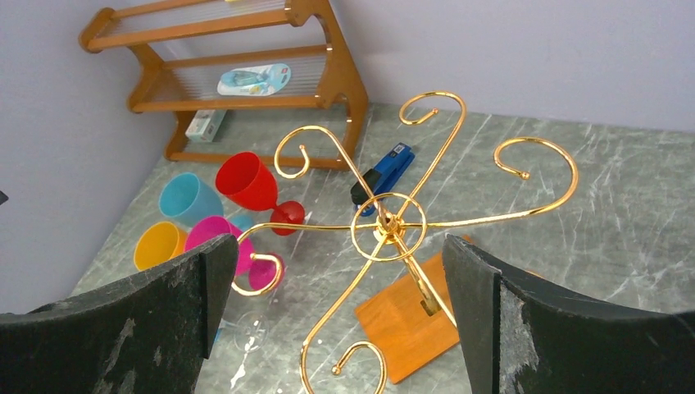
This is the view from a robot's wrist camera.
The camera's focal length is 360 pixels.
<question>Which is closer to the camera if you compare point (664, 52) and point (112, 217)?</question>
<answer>point (664, 52)</answer>
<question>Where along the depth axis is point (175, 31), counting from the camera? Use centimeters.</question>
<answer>59.2</answer>
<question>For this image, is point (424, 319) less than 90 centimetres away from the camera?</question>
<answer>yep</answer>
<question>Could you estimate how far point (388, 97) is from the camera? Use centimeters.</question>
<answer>74.4</answer>
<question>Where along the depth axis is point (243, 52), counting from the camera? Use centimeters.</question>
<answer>76.7</answer>
